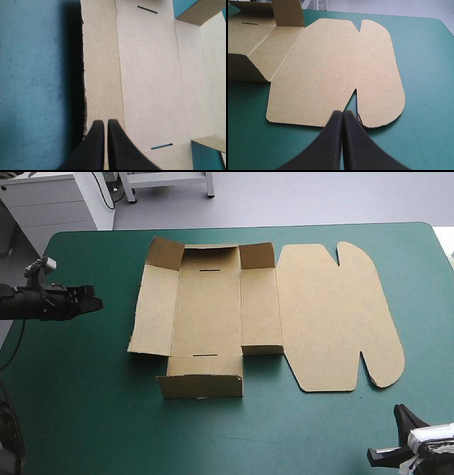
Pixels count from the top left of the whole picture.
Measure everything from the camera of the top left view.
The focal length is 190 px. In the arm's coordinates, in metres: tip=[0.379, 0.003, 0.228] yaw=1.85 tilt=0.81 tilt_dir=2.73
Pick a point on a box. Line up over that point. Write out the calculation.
Box: pixel (148, 77)
Spot straight below the gripper: (37, 133)
Offset right in the picture ≈ 0.212 m
Offset up in the picture ≈ 0.100 m
Picture right, in the arm's axes = (cos(yaw), sin(yaw)) = (cos(1.85), sin(1.85)) = (-0.276, 0.961)
Picture up, in the arm's axes = (-sin(yaw), cos(yaw)) = (-0.961, -0.276)
Move = offset right × picture right + offset up × picture up = 0.212 × (-0.276, 0.961) + 0.100 × (-0.961, -0.276) = (-0.155, 0.176) m
New position = tip + move = (0.379, 0.003) + (-0.155, 0.176) = (0.224, 0.179) m
Distance to move = √((-0.155)² + 0.176²) = 0.235 m
Lined up before moving (within 0.02 m)? 0.235 ≥ 0.02, so no
